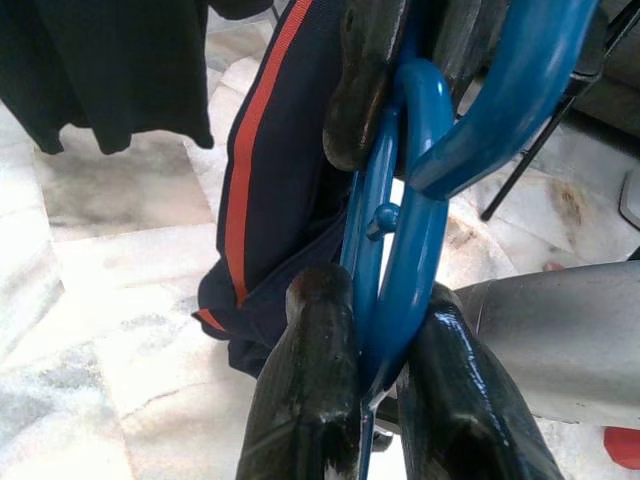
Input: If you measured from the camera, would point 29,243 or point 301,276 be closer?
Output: Point 301,276.
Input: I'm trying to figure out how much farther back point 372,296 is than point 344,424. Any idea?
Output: 2.2 centimeters.
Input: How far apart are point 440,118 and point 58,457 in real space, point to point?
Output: 81.7 centimeters.
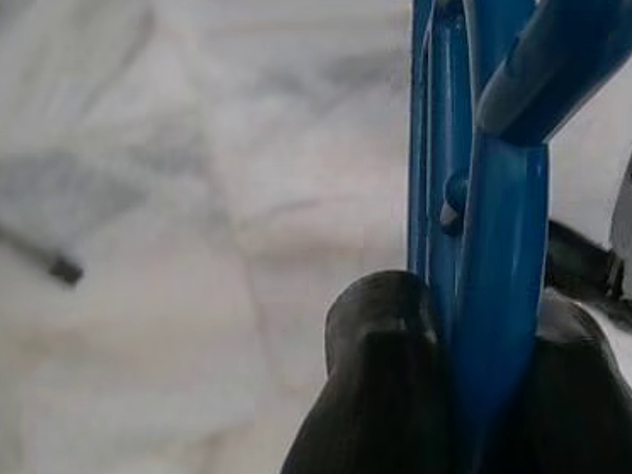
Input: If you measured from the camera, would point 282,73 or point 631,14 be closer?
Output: Point 631,14.
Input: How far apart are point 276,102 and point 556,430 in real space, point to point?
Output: 78.0 centimeters.
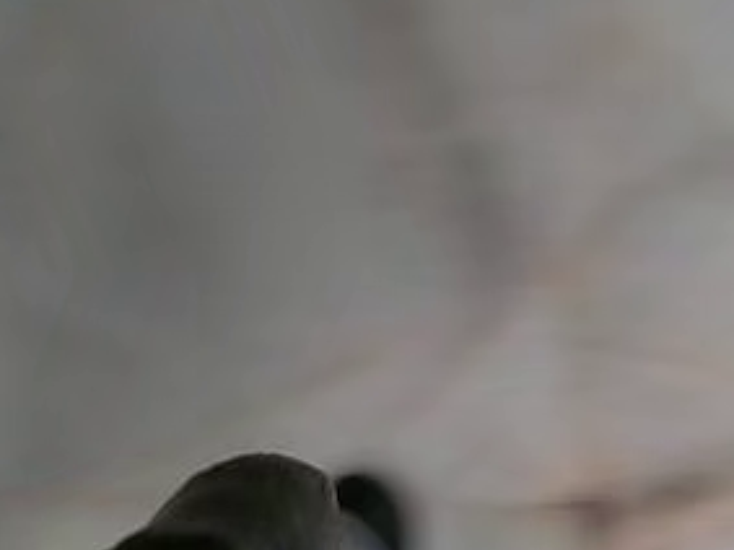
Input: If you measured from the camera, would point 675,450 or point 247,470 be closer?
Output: Point 247,470.
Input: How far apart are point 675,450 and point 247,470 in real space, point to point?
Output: 51.7 centimeters.
